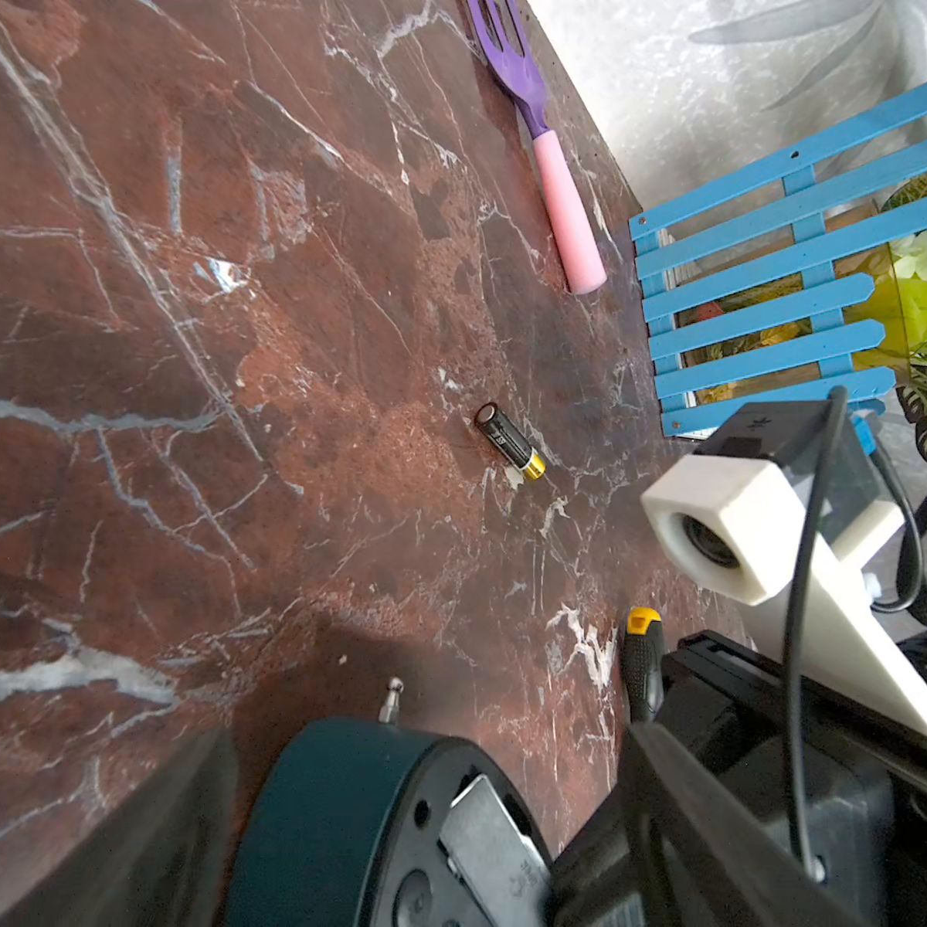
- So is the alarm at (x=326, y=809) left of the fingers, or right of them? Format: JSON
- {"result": "left"}
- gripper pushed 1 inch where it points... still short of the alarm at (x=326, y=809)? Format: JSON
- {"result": false}
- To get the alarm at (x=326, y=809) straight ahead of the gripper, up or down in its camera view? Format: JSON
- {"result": "down"}
